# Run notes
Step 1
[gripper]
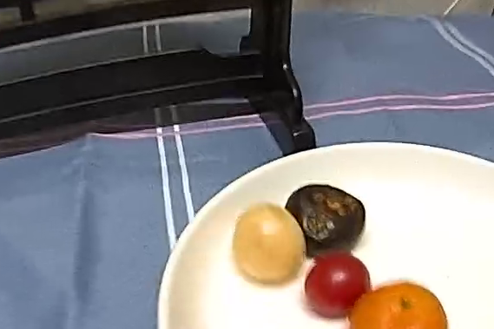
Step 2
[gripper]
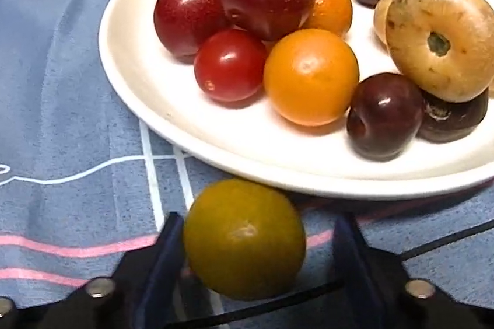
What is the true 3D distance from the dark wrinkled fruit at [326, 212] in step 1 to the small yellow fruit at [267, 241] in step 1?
Roughly 42mm
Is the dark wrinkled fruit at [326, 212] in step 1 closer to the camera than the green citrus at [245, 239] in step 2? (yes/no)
No
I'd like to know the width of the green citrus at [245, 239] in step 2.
Roughly 37mm
